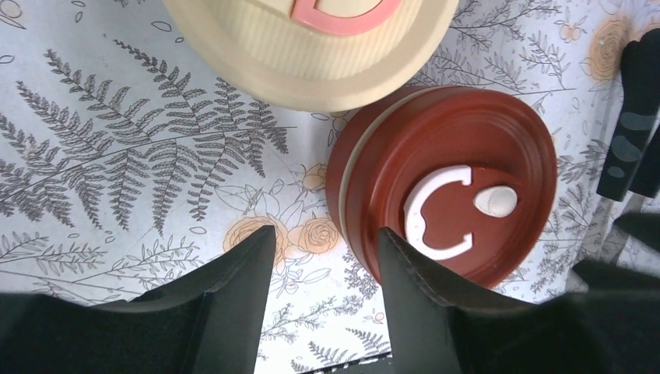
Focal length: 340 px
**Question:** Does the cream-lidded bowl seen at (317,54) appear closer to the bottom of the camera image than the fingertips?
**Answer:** no

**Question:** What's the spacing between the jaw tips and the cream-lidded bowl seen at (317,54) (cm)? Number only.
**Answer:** 7

